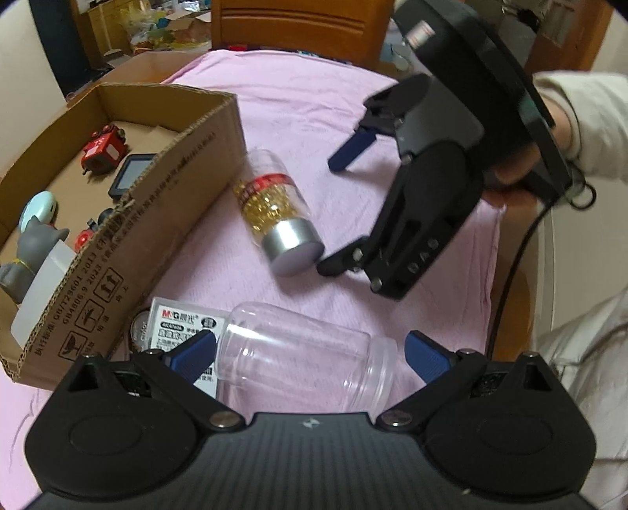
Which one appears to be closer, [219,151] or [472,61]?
[472,61]

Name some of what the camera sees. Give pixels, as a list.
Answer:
- clear jar (298, 363)

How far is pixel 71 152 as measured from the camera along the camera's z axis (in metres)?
0.255

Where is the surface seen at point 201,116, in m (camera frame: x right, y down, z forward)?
(-0.099, -0.132, 0.225)

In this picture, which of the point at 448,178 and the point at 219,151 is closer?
the point at 448,178

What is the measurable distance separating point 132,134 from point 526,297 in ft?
1.446

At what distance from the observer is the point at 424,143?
0.142 meters

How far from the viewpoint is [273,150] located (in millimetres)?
269

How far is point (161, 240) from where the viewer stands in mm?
185

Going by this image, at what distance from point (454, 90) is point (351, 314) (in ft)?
0.491

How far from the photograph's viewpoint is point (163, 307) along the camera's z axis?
16.6cm

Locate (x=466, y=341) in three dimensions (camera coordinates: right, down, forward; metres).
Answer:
(0.113, 0.057, 0.186)

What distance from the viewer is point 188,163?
0.581 feet

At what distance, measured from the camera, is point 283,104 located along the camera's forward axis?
0.308 meters

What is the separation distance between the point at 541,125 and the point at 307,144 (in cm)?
23.1

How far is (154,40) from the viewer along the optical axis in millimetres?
2181

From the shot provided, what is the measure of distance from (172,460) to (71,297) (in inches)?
5.26

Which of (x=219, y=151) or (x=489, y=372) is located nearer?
(x=489, y=372)
